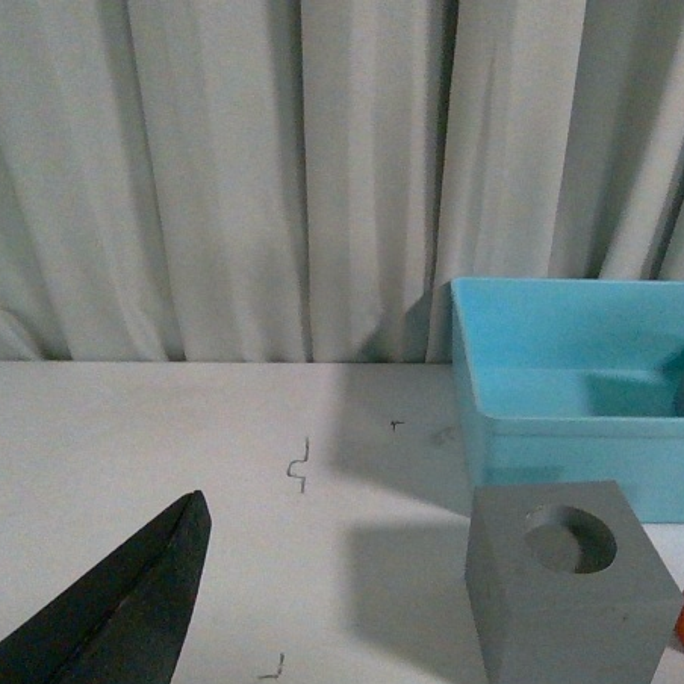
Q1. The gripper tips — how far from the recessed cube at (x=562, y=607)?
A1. 22.3cm

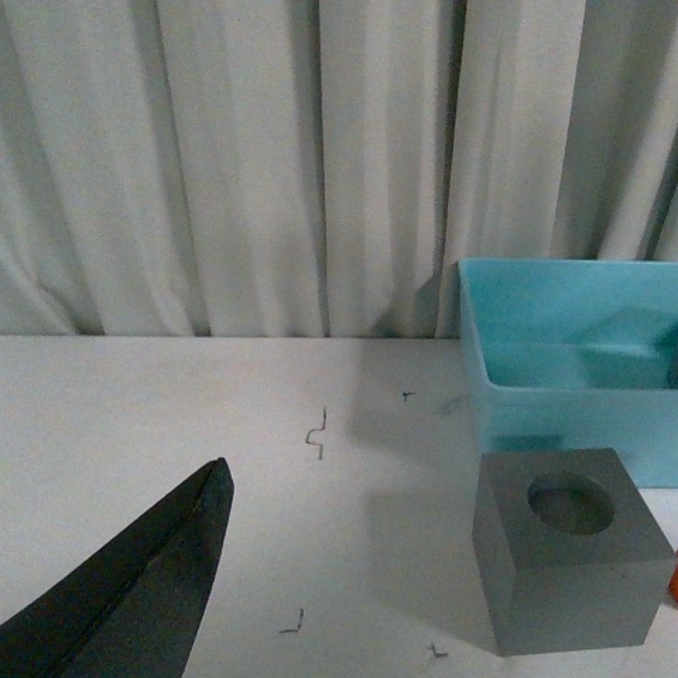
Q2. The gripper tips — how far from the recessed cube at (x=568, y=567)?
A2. 22.3cm

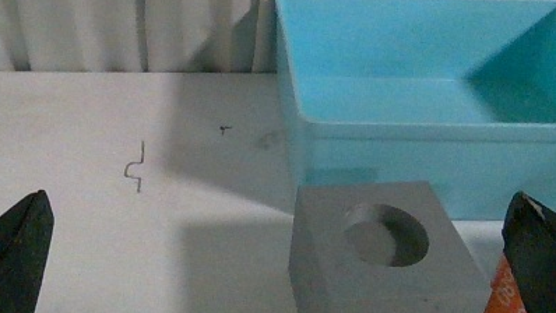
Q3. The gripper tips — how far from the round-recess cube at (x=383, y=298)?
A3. 22.4cm

